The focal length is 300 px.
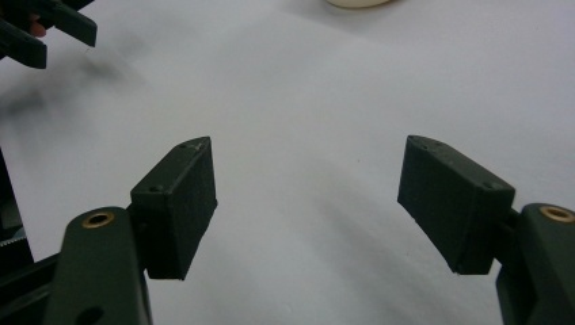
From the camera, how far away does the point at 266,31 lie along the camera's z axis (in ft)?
0.927

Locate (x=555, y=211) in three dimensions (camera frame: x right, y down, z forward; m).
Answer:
(0.062, 0.012, 0.068)

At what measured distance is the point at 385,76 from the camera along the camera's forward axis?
0.681ft

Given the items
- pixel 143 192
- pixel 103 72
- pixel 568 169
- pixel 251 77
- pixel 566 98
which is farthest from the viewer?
pixel 103 72

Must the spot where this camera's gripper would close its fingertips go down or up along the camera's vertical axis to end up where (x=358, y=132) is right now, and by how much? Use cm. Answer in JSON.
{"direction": "up", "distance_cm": 2.6}

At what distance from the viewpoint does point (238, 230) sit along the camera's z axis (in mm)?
171

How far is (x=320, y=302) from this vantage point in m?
0.137

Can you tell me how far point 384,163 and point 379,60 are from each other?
92mm

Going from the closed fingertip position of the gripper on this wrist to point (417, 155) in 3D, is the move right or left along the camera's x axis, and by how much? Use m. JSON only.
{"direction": "right", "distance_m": 0.033}

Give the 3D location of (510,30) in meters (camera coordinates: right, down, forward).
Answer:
(0.152, -0.090, 0.199)

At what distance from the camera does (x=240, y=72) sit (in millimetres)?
258

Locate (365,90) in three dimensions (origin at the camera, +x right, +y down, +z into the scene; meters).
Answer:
(0.055, -0.050, 0.206)

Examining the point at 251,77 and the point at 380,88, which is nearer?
the point at 380,88

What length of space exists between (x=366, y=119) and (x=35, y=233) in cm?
25.2

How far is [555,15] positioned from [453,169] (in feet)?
0.663

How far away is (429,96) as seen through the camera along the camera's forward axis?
0.187 meters

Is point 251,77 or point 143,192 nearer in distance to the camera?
point 143,192

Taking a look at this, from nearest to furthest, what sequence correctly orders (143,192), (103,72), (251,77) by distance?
(143,192), (251,77), (103,72)

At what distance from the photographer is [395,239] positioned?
0.470 ft

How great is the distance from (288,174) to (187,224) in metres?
0.108

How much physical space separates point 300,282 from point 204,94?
179 millimetres

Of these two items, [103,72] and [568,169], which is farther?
[103,72]

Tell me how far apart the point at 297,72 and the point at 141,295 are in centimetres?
21.2

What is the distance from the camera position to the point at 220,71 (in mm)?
267

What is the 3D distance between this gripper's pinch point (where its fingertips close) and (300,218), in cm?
5.8

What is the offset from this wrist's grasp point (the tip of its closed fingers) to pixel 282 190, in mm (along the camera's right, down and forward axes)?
(-11, 10, 65)

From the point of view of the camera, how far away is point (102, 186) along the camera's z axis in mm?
224
